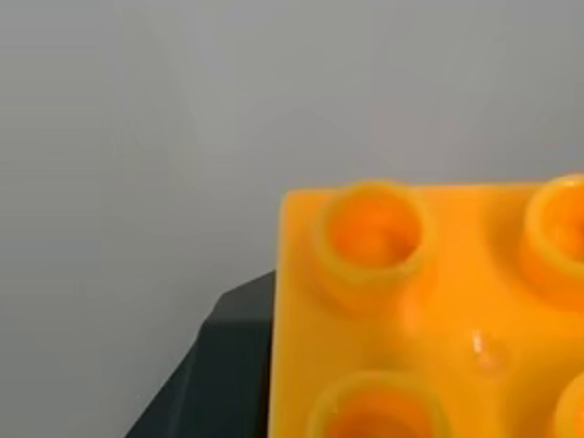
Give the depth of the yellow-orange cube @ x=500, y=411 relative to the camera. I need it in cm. From the lens, the yellow-orange cube @ x=500, y=411 is about 6.2 cm away.
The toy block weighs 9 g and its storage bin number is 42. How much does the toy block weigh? 9 g
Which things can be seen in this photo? An orange studded toy block, a dark angular piece beside it and a plain grey background can be seen.
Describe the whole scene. A bright orange toy building block with round, hollow studs fills the lower right of the view, cut off by the edges of the photo. A dark, angular piece sits just to its left, and the background is a plain, blurry grey surface.
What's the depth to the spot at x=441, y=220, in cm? The picture puts the spot at x=441, y=220 at a depth of 7.2 cm.
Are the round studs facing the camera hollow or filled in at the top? They are hollow, with open tops.
